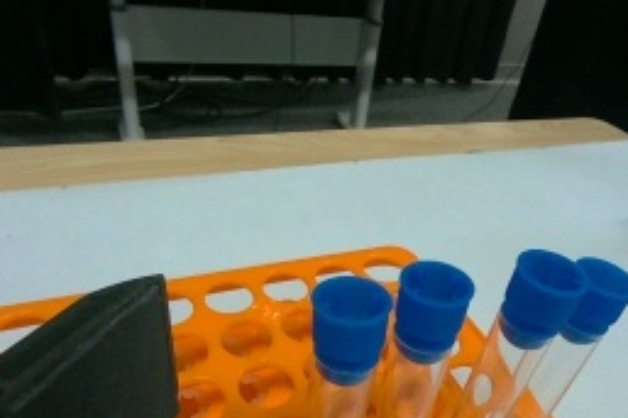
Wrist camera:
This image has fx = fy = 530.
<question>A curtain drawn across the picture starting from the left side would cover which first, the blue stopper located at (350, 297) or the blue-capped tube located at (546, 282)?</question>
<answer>the blue stopper</answer>
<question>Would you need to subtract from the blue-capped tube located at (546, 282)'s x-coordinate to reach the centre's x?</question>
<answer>yes</answer>
